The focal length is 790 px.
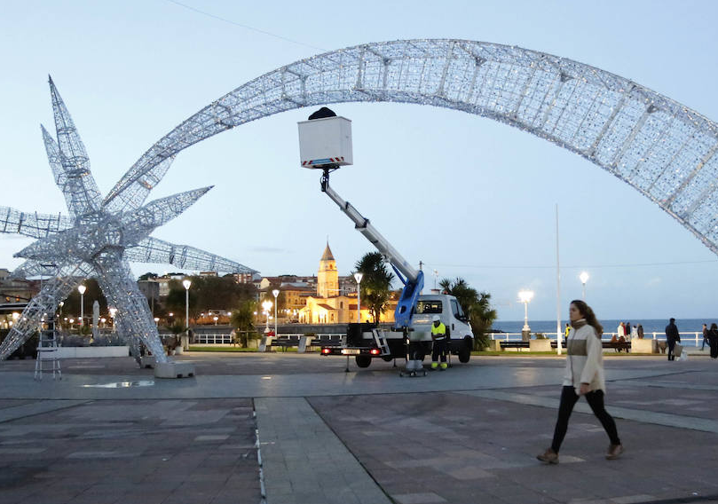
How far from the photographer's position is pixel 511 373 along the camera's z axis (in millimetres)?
23363

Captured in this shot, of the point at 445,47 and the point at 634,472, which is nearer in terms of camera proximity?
the point at 634,472

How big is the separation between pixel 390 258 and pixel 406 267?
66 centimetres

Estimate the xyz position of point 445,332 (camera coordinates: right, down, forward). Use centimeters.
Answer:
(287, 264, 2555)

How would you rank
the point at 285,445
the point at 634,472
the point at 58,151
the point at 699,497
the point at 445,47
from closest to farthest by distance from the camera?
the point at 699,497, the point at 634,472, the point at 285,445, the point at 445,47, the point at 58,151

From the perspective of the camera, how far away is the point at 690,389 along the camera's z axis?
1637 centimetres

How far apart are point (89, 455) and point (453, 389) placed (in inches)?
392

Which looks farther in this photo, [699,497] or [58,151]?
[58,151]

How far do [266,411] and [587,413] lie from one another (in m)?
5.66

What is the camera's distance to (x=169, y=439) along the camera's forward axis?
35.4 ft

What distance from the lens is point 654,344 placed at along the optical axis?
37645mm

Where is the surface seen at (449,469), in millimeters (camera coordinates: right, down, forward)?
(929, 2232, 7904)

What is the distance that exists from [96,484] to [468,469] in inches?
142

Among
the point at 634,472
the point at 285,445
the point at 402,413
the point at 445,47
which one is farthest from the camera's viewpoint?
the point at 445,47

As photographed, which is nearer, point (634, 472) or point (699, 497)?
point (699, 497)

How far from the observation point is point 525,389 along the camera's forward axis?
17.2 m

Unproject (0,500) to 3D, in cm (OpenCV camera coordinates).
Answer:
(-305, 215, 707)

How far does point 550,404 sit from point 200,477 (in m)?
8.00

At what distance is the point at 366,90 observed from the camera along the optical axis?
23.3 metres

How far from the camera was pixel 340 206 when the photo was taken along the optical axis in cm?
2595

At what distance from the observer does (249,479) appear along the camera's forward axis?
7767 millimetres

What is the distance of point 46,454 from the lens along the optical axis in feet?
31.7

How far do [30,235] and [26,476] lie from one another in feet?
60.3
